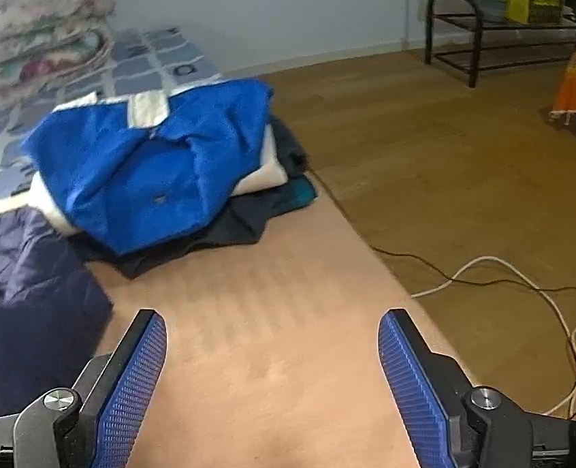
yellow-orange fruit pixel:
not in the image
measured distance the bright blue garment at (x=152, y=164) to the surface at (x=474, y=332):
62 centimeters
